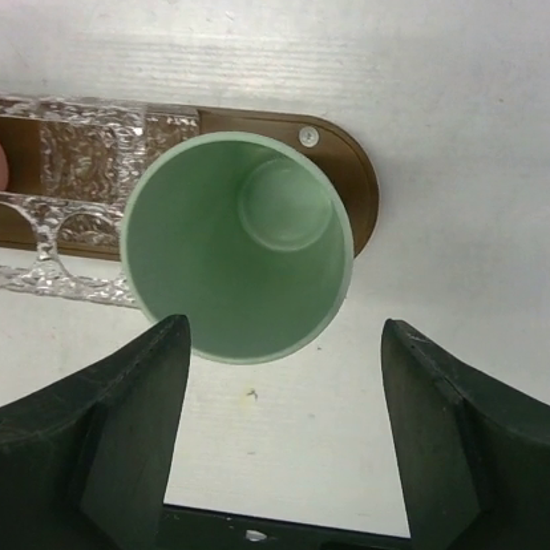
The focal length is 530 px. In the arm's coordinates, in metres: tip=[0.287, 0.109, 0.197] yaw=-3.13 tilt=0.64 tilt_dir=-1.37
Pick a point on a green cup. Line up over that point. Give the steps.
Green cup: at (235, 238)
Spot straight below the gripper: (326, 226)
Gap right in the picture ~ -0.050 m
Gap up in the picture ~ -0.004 m
Picture right, in the arm's axes = (cos(yaw), sin(yaw)) = (cos(-3.13), sin(-3.13)) = (-1.000, -0.012)
Picture up, in the arm's axes = (-sin(yaw), cos(yaw)) = (0.012, -1.000)
Move = gap right * picture right + gap up * picture up = -0.050 * (-1.000, -0.012) + (-0.004) * (0.012, -1.000) = (0.050, 0.005) m
Target = tip + move = (0.287, 0.109) + (0.050, 0.005) = (0.337, 0.114) m
Length of the move = sqrt(0.050**2 + 0.005**2) = 0.050 m
Lined up before the move (within 0.02 m)? 0.050 >= 0.02, so no
